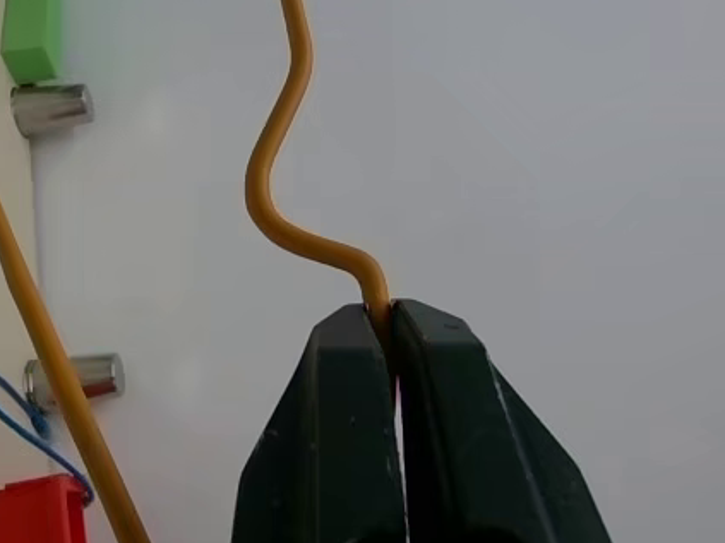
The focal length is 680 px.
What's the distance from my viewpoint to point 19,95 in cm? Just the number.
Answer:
69.0
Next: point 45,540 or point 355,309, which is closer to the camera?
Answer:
point 355,309
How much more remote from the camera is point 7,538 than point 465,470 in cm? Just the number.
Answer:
36.6
